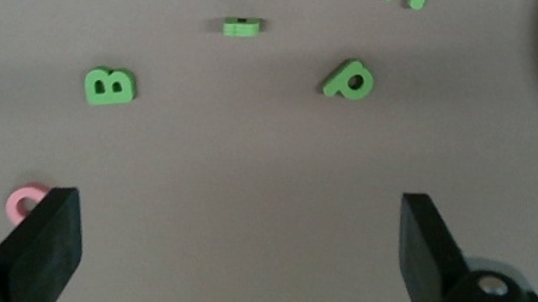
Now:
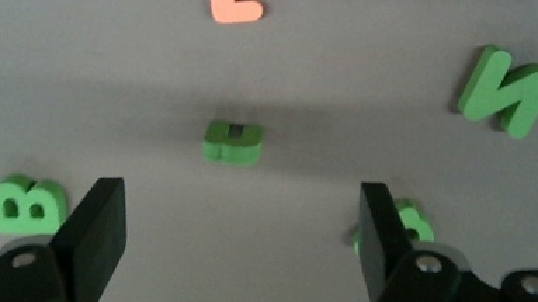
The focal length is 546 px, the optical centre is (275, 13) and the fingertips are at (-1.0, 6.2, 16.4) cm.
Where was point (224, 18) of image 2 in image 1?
out of view
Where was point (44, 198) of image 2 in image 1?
[121, 77]
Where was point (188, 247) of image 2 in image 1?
[217, 105]
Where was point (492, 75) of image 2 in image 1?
out of view
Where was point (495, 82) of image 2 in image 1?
out of view
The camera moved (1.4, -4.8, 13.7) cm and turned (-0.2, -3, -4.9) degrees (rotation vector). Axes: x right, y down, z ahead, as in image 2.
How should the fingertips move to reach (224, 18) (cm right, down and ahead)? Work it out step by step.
In image 1: out of view, so can't triangulate
Depth ~ 22.0 cm
Right of the camera = (x - centre x) * depth / focal length = (224 - 275) * 22.0 / 546 = -2.1 cm
Down from the camera = (y - centre y) * depth / focal length = (18 - 13) * 22.0 / 546 = 0.2 cm
From the fingertips = (right, down, depth) - fingertips = (-2.1, 0.2, 22.0) - (-1.0, 6.2, 16.4) = (-1.1, -6.0, 5.6) cm
Is that point where the fingertips would close? no
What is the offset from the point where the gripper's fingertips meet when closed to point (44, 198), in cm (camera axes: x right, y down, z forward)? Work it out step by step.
In image 1: (121, 77)
Lens distortion: small
Without the rotation = (121, 77) rotated by (0.2, 3, 4.9) degrees = (147, 62)
Disparity in y = 62 - 198 = -136 px
Pixels from centre = 62 - 13 = 49 px
Depth = (focal length * move down - pixels from centre * move ahead) / disparity = (546 * (-4.8) - 49 * 13.7) / (-136) = (-2620.8 - 671.3) / (-136) = -3292.1 / (-136) = 24.2 cm
Right of the camera = (x - centre x) * depth / focal length = (44 - 275) * 24.2 / 546 = -10.2 cm
Down from the camera = (y - centre y) * depth / focal length = (198 - 13) * 24.2 / 546 = 8.2 cm
From the fingertips = (right, down, depth) - fingertips = (-10.2, 8.2, 24.2) - (-1.0, 6.2, 16.4) = (-9.2, 2.0, 7.8) cm
Is that point where the fingertips would close? no
